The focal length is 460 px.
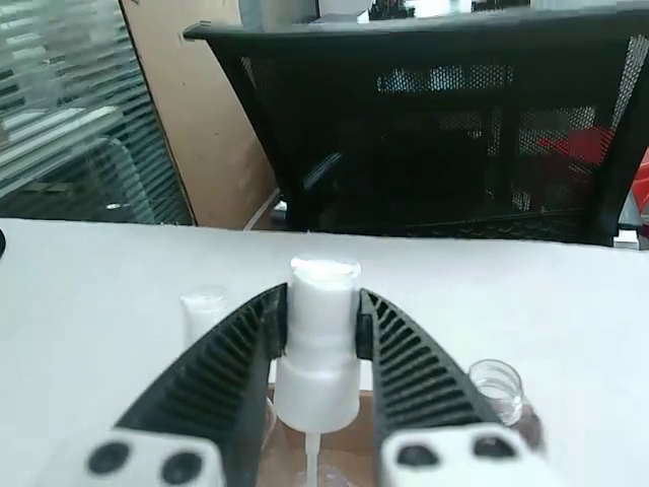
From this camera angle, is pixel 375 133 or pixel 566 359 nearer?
pixel 566 359

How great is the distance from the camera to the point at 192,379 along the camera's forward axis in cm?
9.5

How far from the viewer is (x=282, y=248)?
1.733 feet

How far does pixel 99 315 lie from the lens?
44.6 centimetres

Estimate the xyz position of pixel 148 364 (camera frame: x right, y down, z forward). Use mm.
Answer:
(-154, 101, 383)

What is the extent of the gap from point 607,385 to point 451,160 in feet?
1.10

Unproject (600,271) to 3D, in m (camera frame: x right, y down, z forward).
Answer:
(0.257, 0.027, 0.441)

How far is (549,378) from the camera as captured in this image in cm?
33.9

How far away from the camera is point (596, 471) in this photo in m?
0.28

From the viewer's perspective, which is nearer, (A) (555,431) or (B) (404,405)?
(B) (404,405)

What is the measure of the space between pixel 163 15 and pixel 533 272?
2.901 ft

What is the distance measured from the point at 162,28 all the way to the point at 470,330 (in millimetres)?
893

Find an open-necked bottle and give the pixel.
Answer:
(496, 385)

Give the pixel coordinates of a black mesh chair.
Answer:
(425, 132)

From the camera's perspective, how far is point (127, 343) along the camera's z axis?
40.8 cm

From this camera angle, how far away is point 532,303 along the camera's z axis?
0.41 meters

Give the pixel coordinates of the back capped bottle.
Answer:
(204, 304)

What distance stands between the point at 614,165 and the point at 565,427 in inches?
14.74

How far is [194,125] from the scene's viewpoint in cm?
109.3

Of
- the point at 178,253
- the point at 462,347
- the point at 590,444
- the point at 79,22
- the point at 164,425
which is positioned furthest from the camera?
the point at 79,22
